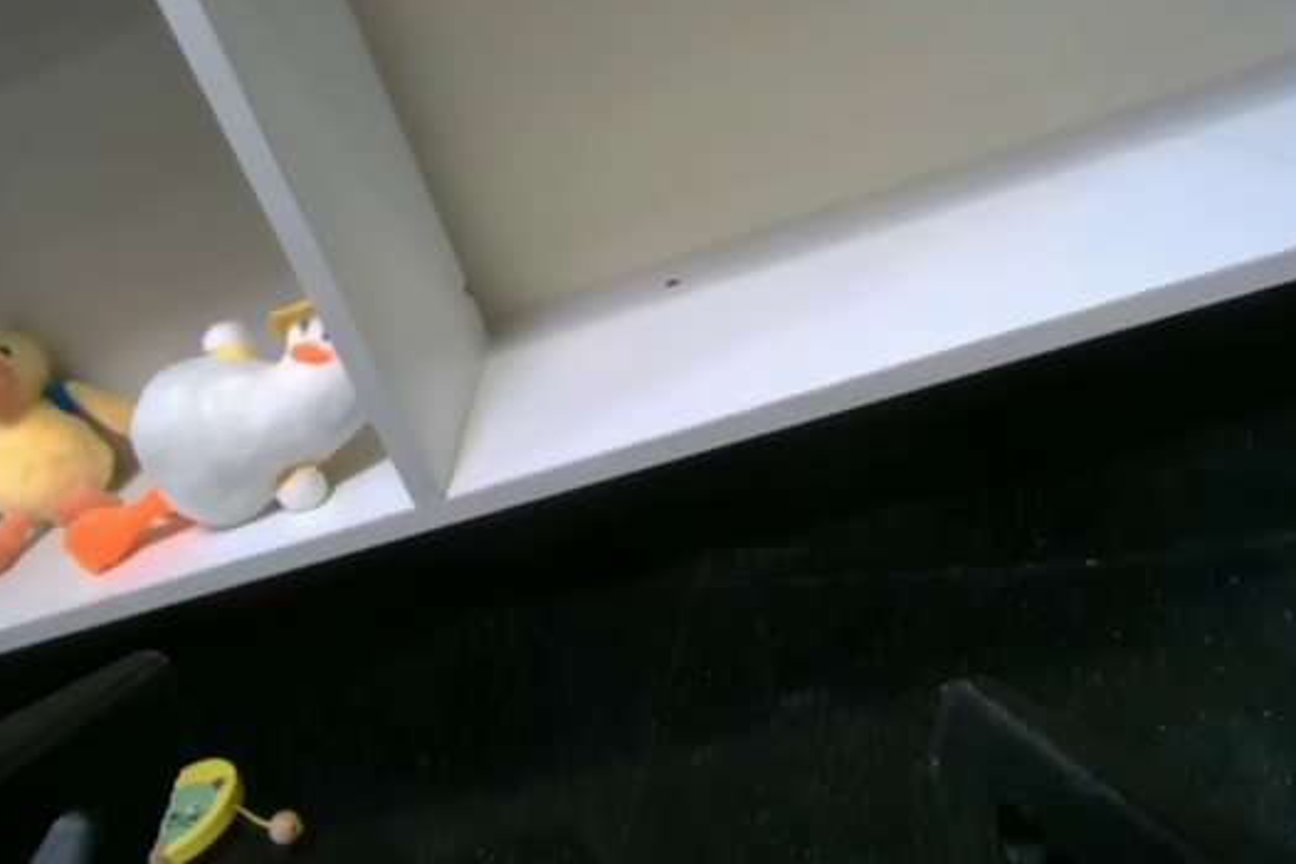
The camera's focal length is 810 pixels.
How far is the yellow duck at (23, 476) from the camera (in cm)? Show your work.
Actual size ≈ 11.7 cm
Opposite edges: (14, 562), (39, 346)
Size in pixels = √((39 - 14)² + (562 - 346)²) = 217 px
Distance from the camera = focal length · actual size / size in pixels = 810 · 11.7 / 217 = 43.7 cm
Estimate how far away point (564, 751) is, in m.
0.309
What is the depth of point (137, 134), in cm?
40.5
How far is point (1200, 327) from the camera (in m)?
0.382
